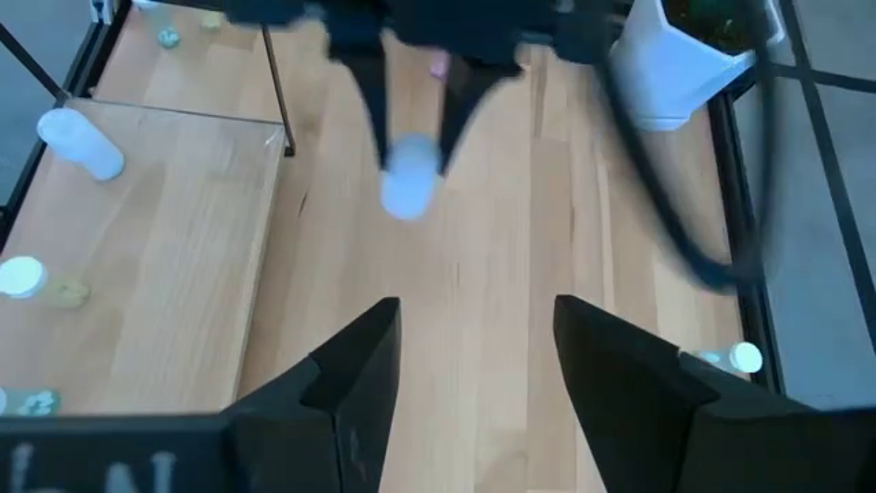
> Is it an upward or downward move in the gripper's image to point at the white bottle at <69, 132>? Answer in a sentence.
For the fingers to point right at the white bottle at <69, 132>, the wrist-cam view says move up.
> Relative to where the hand is now, is the white bottle at <69, 132> left or right? Answer in a sentence.
Horizontally, the white bottle at <69, 132> is offset from the gripper to the left.
> Would the gripper have to move left or right to meet the white-capped bottle at <29, 282>? Answer in a sentence.
Measured against the claw, the white-capped bottle at <29, 282> lies left.
> How far ahead of the fingertips is the white bottle at <69, 132>, measured along the gripper's pointing direction? (in centimeters) No need to be exact. Answer in a sentence.
Along the tool axis, the white bottle at <69, 132> sits beyond the tool tip by 25 cm.
> find the forward offset of the white-capped bottle at <29, 282> from the fingertips along the approach axis
(in centimeters) No need to be exact. Answer in a sentence.
Looking down the gripper's axis, the fingertips are behind the white-capped bottle at <29, 282> by 17 cm.
